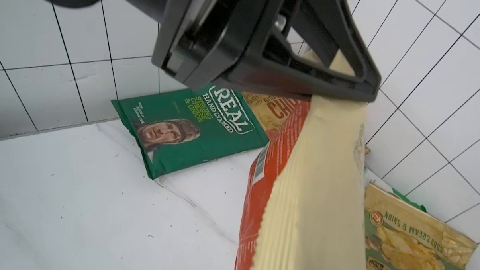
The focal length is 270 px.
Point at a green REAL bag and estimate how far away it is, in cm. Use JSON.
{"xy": [188, 128], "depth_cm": 52.3}
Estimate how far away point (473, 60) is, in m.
0.437
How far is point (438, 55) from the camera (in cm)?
47.8
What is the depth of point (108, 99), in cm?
53.2
